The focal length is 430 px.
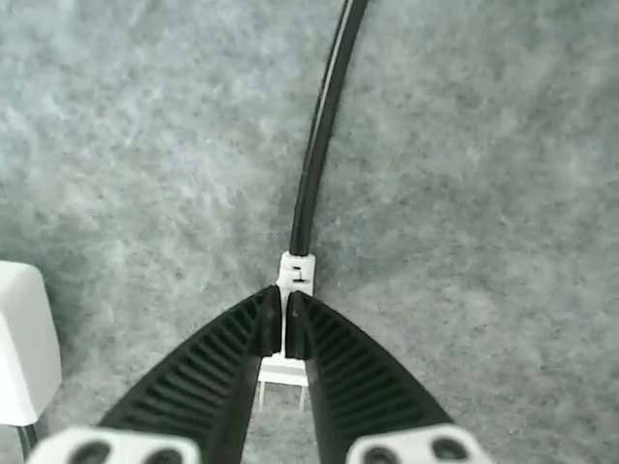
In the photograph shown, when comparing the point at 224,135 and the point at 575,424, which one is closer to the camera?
the point at 224,135

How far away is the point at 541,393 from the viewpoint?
0.473ft

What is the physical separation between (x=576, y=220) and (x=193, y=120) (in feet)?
0.356

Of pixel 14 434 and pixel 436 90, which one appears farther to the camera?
pixel 14 434

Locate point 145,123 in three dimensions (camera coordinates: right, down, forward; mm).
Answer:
(-45, -28, 114)

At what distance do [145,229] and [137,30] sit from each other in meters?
0.052

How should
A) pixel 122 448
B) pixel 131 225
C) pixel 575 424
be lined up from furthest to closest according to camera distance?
1. pixel 575 424
2. pixel 131 225
3. pixel 122 448

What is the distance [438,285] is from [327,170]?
1.90 inches

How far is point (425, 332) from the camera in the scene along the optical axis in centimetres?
13.6

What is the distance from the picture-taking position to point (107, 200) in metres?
0.122

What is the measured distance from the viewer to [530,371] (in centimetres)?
14.1

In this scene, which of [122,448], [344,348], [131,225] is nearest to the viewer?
[122,448]

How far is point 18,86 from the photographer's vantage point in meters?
0.111

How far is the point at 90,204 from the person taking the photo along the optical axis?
122 millimetres

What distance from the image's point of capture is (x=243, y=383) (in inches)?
3.74

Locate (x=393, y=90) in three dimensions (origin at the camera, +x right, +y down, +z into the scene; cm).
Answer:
(1.9, -3.6, 11.1)

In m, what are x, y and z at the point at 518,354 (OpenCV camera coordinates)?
(0.063, 0.039, 0.139)

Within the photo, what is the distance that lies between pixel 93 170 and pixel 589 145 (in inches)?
5.22

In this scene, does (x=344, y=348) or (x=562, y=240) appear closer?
(x=344, y=348)

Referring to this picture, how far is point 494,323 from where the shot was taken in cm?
13.5

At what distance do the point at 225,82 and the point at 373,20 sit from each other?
1.55 inches

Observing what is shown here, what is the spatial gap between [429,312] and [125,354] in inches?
3.81

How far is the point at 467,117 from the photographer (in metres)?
0.113
